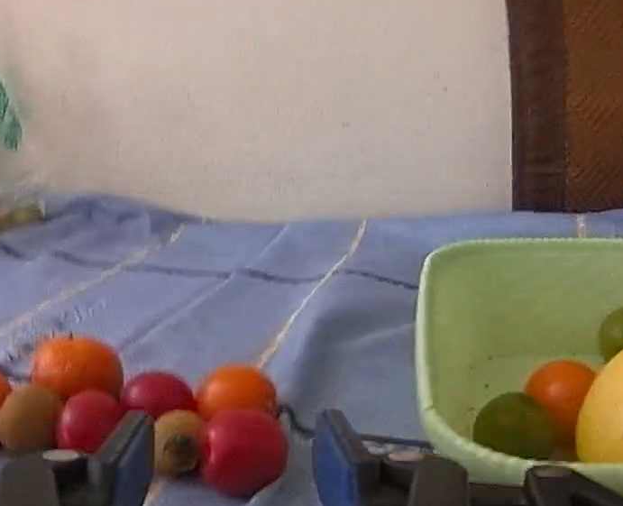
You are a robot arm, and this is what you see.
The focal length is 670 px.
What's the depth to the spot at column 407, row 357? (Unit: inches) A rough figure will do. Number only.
12
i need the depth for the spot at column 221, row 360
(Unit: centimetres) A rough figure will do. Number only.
33
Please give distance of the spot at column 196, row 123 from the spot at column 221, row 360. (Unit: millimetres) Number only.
274
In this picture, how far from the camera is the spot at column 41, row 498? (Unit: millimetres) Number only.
76
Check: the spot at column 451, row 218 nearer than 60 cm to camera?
yes
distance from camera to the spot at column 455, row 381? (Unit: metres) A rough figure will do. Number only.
0.26
